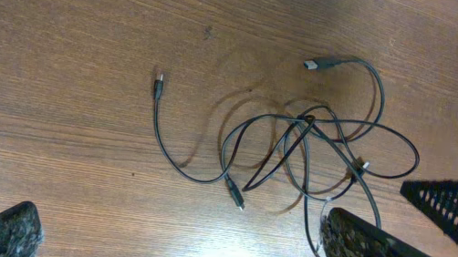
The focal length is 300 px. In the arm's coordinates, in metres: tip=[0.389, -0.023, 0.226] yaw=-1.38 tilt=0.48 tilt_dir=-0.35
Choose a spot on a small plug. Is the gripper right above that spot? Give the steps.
Small plug: pixel (322, 62)
Where the gripper would land: (131, 135)
Offset right in the picture ≈ 0.239 m
Offset up in the picture ≈ 0.090 m
Picture right, in the arm's axes = (cos(yaw), sin(yaw)) = (cos(-1.38), sin(-1.38)) = (0.190, -0.982)
Picture up, in the arm's axes = (-sin(yaw), cos(yaw)) = (0.982, 0.190)
Move = offset right × picture right + offset up × picture up = 0.239 × (0.190, -0.982) + 0.090 × (0.982, 0.190) = (0.134, -0.218) m
New position = tip + move = (0.389, -0.023) + (0.134, -0.218) = (0.523, -0.241) m
Length of the move = √(0.134² + (-0.218)²) = 0.256 m
Lined up (within 0.02 m)? 0.256 ≥ 0.02, so no
